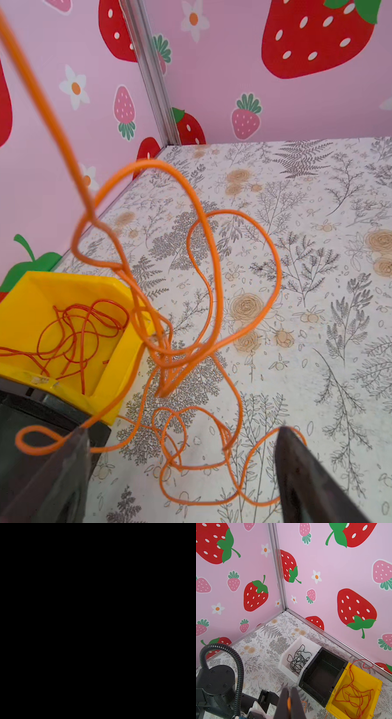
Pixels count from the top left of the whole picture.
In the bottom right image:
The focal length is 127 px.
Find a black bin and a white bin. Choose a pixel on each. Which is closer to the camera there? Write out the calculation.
Black bin: at (326, 675), depth ≈ 55.8 cm
White bin: at (308, 642), depth ≈ 61.6 cm
Depths: 55.8 < 61.6
Closer to the camera: black bin
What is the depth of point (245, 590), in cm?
72.2
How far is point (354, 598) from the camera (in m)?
0.520
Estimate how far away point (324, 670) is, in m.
0.575
